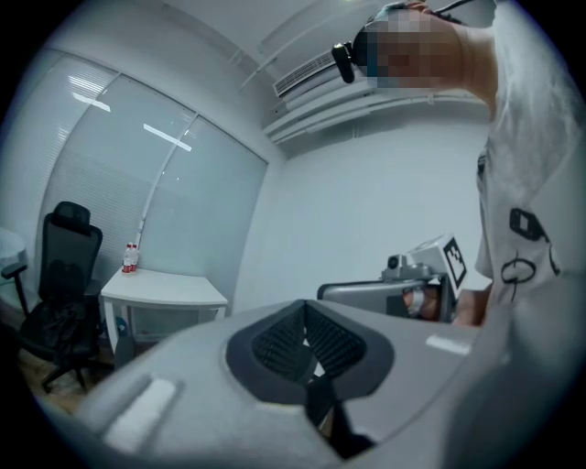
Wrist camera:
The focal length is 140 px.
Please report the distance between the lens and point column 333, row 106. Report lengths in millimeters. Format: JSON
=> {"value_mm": 1082}
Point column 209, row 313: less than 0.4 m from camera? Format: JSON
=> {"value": false}
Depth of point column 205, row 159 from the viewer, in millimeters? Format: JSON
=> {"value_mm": 1204}
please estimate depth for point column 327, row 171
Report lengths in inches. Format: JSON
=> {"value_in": 57.9}
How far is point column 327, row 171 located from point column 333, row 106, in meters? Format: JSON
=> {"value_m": 0.703}
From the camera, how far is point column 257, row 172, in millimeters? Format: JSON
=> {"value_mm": 1722}
